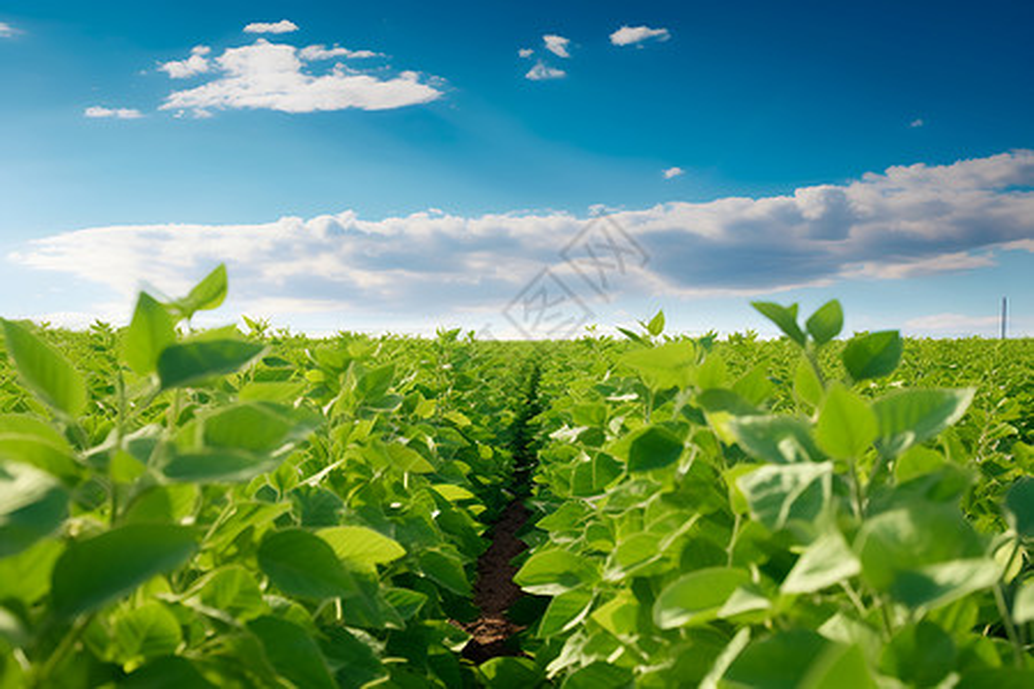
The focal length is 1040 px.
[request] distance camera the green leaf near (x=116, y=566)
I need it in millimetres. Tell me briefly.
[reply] Around 682 mm.
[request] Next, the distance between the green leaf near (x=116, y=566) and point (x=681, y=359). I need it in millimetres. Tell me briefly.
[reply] Looks like 459 mm.
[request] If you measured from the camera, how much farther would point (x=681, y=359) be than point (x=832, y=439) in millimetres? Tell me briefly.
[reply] That's about 137 mm.
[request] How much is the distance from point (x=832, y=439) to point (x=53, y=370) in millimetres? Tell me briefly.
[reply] Straight line: 559 mm.
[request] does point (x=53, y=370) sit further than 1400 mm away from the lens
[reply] Nope
